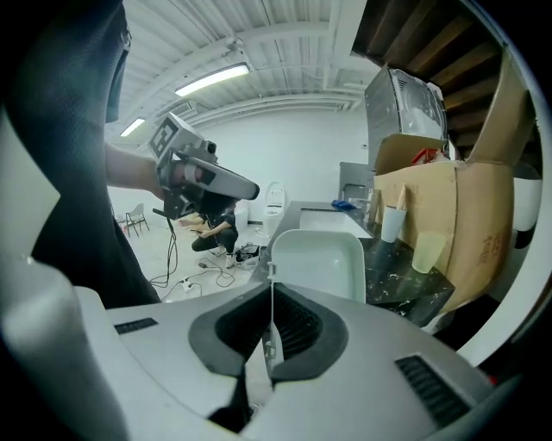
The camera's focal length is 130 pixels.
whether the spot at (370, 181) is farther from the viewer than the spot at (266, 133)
no

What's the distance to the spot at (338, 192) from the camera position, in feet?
8.1

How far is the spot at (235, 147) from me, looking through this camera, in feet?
8.7

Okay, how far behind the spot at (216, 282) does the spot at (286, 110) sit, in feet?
3.1

